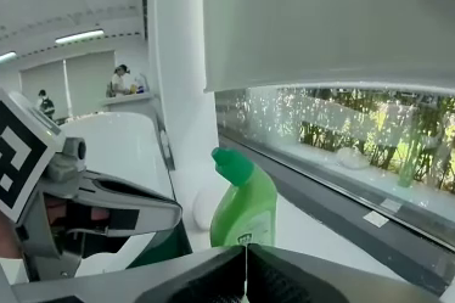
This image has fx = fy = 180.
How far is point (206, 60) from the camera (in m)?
0.663
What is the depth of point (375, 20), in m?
0.142
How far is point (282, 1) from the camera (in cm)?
25.2
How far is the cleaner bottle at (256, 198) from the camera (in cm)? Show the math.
Actual size: about 5.9 cm
Edge pixels: (223, 197), (276, 199)
Size in the image = sqrt((276 - 223)^2 + (199 - 197)^2) = 53 px
Distance from the camera = focal length * actual size / size in the image = 180 * 5.9 / 53 = 20.0 cm
